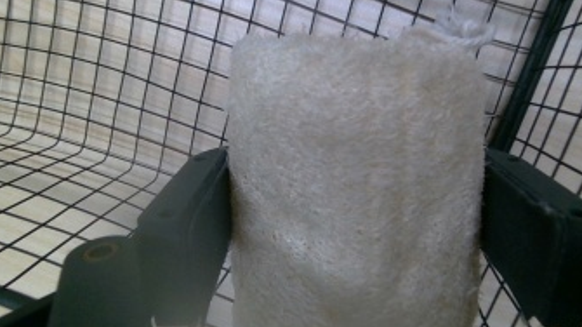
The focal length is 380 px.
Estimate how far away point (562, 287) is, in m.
0.067
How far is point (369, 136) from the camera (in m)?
0.072
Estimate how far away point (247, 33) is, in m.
0.155
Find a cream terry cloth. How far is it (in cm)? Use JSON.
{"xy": [353, 193], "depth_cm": 7.4}
